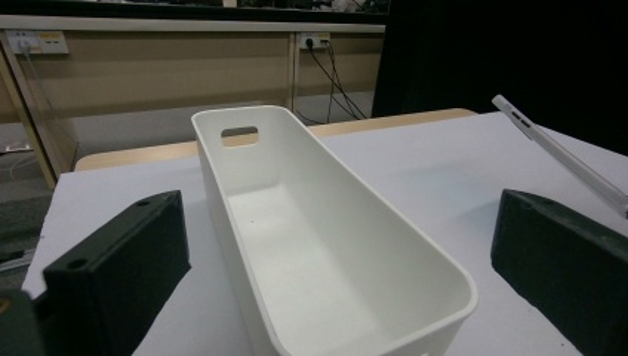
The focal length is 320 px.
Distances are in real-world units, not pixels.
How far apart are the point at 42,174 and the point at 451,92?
2.012 metres

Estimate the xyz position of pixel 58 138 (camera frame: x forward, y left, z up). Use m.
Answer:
(1.554, 1.244, 0.194)

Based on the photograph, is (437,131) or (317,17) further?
(317,17)

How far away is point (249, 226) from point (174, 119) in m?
2.170

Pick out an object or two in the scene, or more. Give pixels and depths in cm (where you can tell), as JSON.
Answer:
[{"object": "case", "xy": [556, 152]}, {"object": "bin", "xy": [311, 223], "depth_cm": 31.1}]

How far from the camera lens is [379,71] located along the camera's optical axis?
61.35 inches

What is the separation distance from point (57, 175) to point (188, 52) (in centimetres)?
85.0

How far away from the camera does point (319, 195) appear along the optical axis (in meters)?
0.287

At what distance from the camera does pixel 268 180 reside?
376 mm

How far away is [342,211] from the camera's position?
9.87 inches

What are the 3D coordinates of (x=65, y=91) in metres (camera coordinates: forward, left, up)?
(1.378, 1.072, 0.378)

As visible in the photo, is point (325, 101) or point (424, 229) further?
point (325, 101)

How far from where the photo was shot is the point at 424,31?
139.6cm

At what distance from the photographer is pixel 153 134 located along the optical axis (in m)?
2.147

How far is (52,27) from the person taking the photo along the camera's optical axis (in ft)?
4.082

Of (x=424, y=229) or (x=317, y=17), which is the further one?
(x=317, y=17)

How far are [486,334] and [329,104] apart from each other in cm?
198.7

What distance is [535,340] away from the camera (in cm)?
23.1
